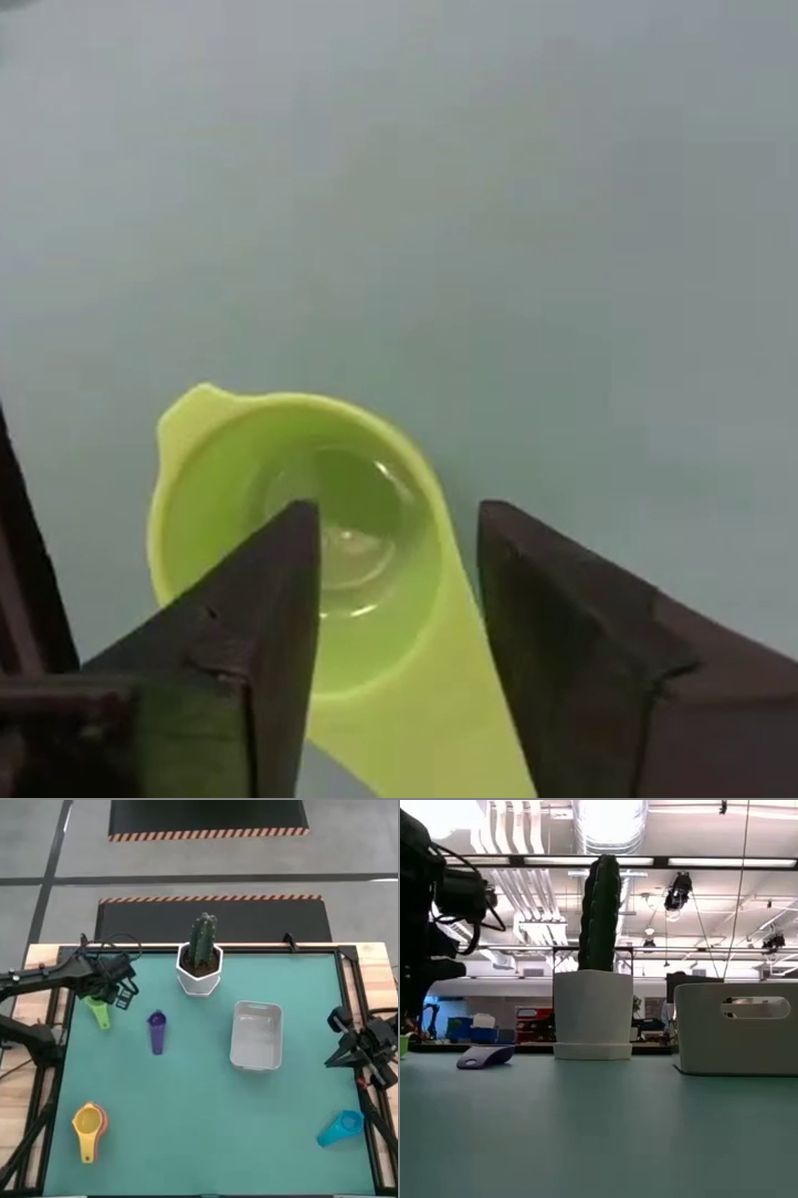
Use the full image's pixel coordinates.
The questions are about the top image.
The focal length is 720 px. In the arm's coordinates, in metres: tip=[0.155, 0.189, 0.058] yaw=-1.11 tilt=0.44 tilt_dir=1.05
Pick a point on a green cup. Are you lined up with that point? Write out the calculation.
Green cup: pixel (376, 524)
Going straight down, the gripper lands at: (442, 493)
Offset right in the picture ≈ -0.016 m
Offset up in the picture ≈ -0.008 m
Picture right, in the arm's axes = (cos(yaw), sin(yaw)) = (cos(-1.11), sin(-1.11)) = (0.445, -0.896)
Picture up, in the arm's axes = (-sin(yaw), cos(yaw)) = (0.896, 0.445)
Move = offset right × picture right + offset up × picture up = -0.016 × (0.445, -0.896) + (-0.008) × (0.896, 0.445) = (-0.014, 0.011) m
Goal = tip + move = (0.155, 0.189) + (-0.014, 0.011) = (0.141, 0.200) m
Distance to move = √((-0.014)² + 0.011²) = 0.018 m
Lined up (within 0.02 m)? 0.018 < 0.02, so yes
